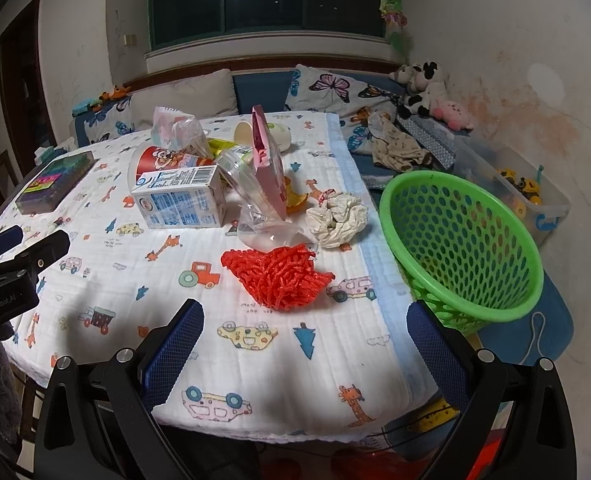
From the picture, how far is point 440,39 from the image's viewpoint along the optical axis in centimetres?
91.2

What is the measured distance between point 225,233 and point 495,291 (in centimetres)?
42.2

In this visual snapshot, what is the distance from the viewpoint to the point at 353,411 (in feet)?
0.50

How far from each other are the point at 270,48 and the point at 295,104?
90.6 cm

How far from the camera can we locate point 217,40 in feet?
4.78

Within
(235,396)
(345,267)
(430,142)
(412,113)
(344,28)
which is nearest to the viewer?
(235,396)

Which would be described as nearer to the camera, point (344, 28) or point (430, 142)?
point (430, 142)

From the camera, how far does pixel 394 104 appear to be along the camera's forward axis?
115.4 cm

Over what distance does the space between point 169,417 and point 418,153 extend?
1.21 m

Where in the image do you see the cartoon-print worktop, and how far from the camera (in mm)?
(263, 356), 184 mm

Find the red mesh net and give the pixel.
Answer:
[275,276]

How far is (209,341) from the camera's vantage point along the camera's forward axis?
0.630 ft

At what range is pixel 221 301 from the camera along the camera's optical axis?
0.725 ft

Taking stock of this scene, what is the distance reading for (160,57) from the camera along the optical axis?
4.804 feet

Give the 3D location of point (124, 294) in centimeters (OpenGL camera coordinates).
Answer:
(-18.2, -6.0, -22.0)

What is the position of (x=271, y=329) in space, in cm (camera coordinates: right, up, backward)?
(-2.1, -7.5, -20.2)

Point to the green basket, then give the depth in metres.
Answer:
(463, 240), 0.399 metres

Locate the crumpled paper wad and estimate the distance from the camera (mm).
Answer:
(338, 219), 254 mm

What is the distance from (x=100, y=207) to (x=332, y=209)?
0.39 metres

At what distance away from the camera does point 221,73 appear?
3.506 ft

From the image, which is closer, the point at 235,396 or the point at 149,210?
the point at 235,396
